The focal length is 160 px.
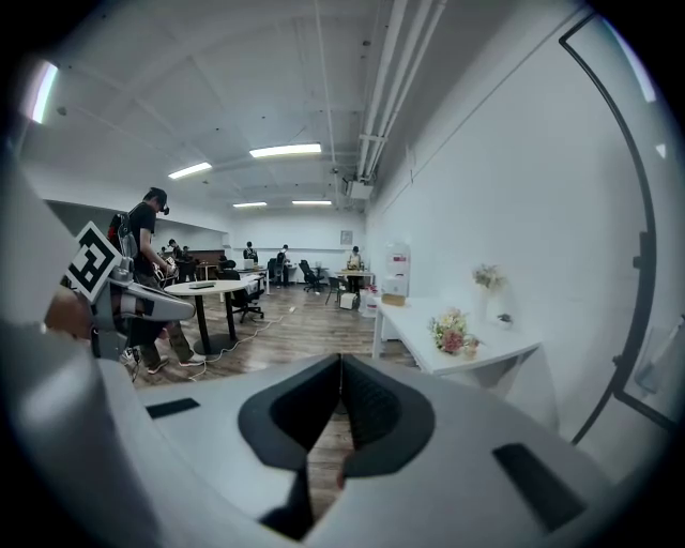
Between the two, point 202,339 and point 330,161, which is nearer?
point 202,339

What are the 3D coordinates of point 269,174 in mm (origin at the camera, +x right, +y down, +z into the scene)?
(-2159, -2831, 3972)

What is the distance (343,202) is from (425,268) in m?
4.639

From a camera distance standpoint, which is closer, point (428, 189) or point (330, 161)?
point (428, 189)

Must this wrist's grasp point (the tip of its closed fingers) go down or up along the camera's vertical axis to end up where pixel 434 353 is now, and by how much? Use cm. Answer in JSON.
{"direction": "down", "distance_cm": 21.2}

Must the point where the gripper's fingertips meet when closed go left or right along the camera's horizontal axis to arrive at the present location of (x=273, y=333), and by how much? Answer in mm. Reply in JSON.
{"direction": "left", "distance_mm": 1004}

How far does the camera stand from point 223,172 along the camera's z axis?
3333 millimetres

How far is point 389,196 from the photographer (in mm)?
2955

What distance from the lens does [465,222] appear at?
98.7 centimetres

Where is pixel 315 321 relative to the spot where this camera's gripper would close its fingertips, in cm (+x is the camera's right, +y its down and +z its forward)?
(-49.2, 77.1, 256.3)

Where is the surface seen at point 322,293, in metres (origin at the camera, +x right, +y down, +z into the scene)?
(-0.671, 0.629, 4.930)

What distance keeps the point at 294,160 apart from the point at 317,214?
245.6 cm

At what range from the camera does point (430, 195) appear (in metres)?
1.454

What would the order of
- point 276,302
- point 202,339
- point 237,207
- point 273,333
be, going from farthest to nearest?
point 237,207 → point 276,302 → point 273,333 → point 202,339

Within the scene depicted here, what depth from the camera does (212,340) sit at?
64.78 inches

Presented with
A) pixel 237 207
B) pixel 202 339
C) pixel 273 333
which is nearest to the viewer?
pixel 202 339

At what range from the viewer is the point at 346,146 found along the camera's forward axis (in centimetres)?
300.9

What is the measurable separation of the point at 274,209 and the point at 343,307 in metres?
4.634

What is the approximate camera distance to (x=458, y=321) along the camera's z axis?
462 millimetres

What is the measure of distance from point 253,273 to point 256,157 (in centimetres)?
281.6

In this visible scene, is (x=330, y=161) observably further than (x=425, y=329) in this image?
Yes

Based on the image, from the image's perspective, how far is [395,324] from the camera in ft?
2.405

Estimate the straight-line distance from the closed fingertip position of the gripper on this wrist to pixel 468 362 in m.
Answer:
0.519

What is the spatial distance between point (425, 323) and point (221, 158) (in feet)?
16.714

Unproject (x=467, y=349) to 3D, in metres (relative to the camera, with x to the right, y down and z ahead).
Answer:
(0.369, 0.229, 0.390)

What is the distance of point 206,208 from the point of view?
4.333 m

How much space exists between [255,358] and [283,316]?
1.349 m
